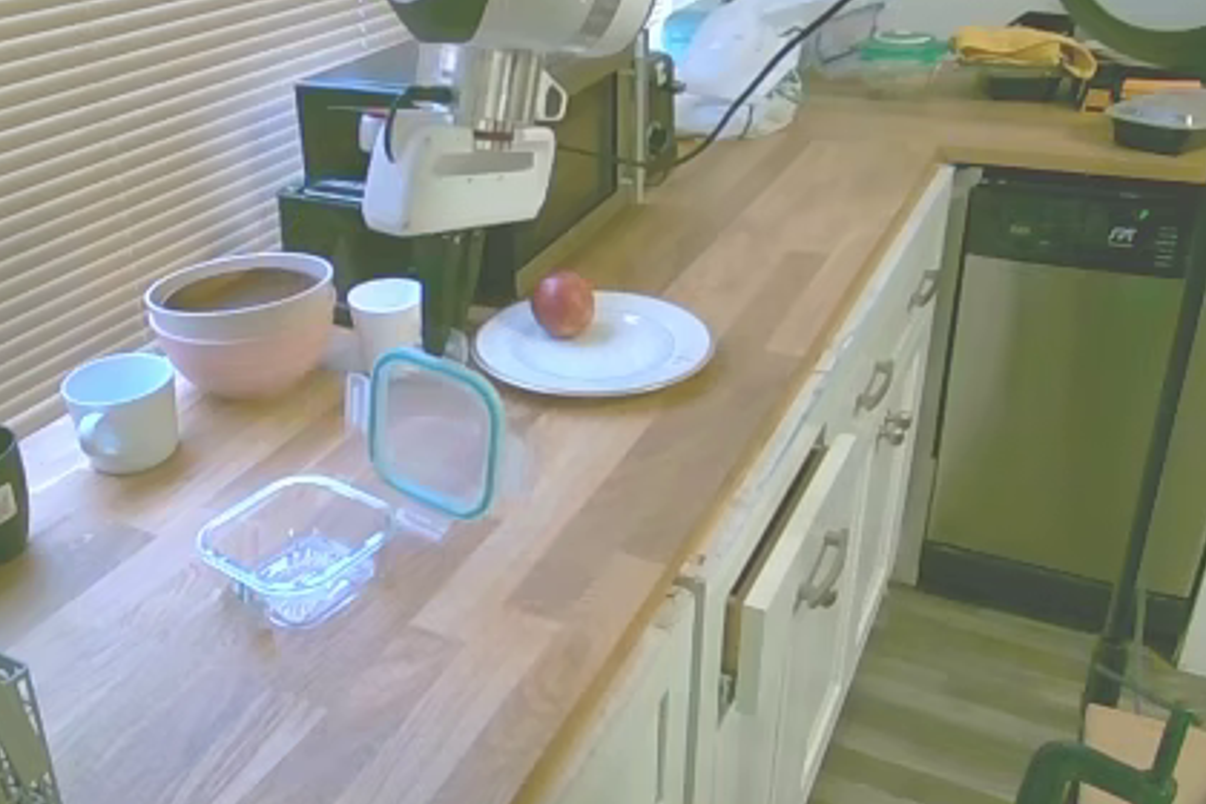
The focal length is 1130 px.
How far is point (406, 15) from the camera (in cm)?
65.0
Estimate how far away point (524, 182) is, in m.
0.858
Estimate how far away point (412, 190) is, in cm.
73.8
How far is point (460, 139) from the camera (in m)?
0.769
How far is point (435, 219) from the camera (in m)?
0.770
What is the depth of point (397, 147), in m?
0.734
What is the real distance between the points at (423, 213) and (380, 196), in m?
0.033
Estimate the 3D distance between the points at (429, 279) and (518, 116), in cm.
13.6
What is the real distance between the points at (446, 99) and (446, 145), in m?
0.033
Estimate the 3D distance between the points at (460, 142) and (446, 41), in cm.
11.8
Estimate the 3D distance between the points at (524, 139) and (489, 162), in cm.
3.6
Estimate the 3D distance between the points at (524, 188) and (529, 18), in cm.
21.4
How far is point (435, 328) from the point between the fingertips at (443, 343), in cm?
1.7
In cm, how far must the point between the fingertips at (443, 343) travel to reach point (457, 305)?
3.4
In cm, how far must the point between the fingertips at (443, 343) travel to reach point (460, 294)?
4.1
